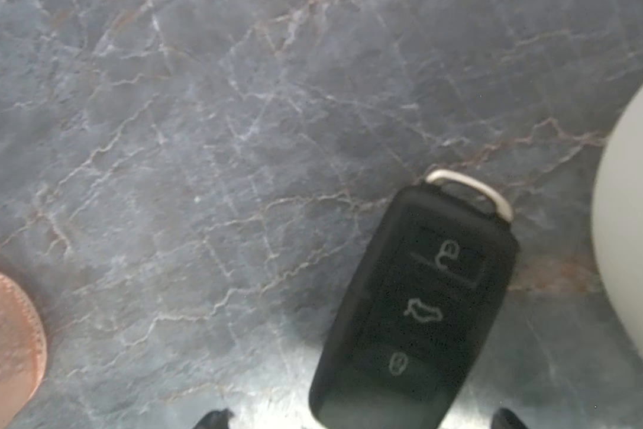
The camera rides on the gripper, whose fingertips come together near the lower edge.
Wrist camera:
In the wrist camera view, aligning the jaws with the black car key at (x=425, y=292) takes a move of 0.6 inches to the right and 1.1 inches up.
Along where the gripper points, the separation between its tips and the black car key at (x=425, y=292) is 0.4 inches.
